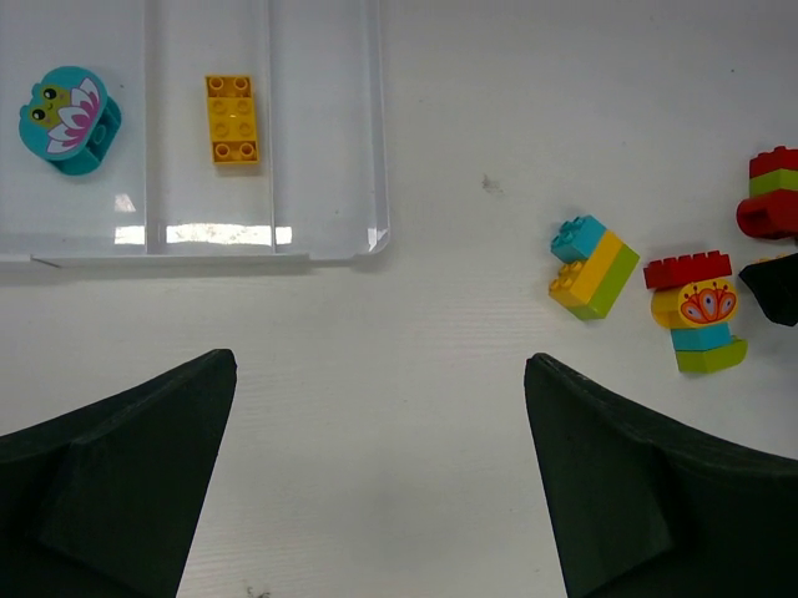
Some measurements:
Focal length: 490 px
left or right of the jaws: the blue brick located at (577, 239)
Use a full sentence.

To grasp the blue brick located at (577, 239), the jaws have to slide right.

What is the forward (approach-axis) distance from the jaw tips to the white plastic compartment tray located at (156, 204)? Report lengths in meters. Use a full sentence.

For the fingertips to be even with the white plastic compartment tray located at (156, 204), the arm must advance 0.188 m.

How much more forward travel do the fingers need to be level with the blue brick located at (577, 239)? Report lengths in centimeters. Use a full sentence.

Along the tool axis, the blue brick located at (577, 239) sits beyond the tool tip by 20.4 cm.

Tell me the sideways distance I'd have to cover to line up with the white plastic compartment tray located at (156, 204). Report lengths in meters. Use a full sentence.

The lateral shift required before the jaws line up with the white plastic compartment tray located at (156, 204) is 0.162 m left.

